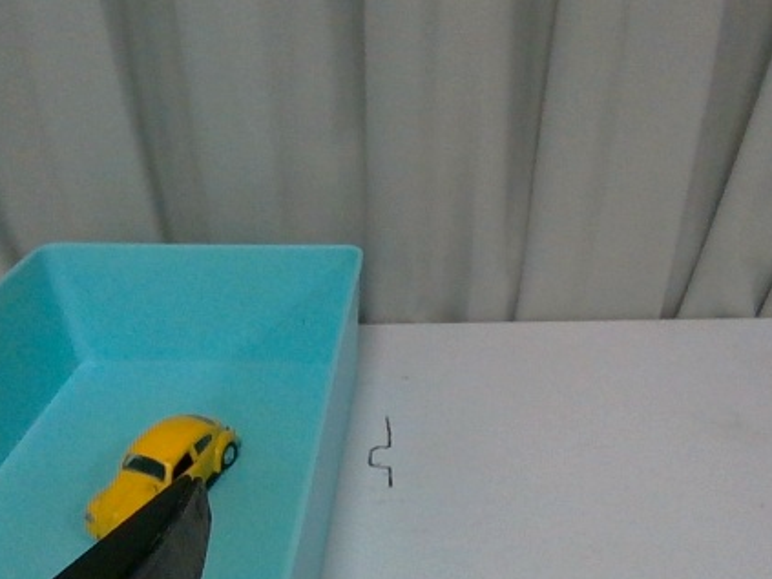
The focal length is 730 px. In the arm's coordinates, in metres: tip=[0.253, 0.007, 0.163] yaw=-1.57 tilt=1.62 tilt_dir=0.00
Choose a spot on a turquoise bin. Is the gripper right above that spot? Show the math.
Turquoise bin: at (320, 430)
Where the gripper would land: below the picture
Offset right in the picture ≈ -0.055 m
Offset up in the picture ≈ 0.205 m
Picture right, in the arm's axes = (cos(yaw), sin(yaw)) = (cos(-1.57), sin(-1.57)) = (0.001, -1.000)
Picture up, in the arm's axes = (-sin(yaw), cos(yaw)) = (1.000, 0.001)
Move = offset right × picture right + offset up × picture up = -0.055 × (0.001, -1.000) + 0.205 × (1.000, 0.001) = (0.205, 0.055) m
Target = tip + move = (0.253, 0.007) + (0.205, 0.055) = (0.458, 0.062) m
Distance to move = √(0.205² + 0.055²) = 0.212 m
Lined up (within 0.02 m)? 0.212 ≥ 0.02, so no
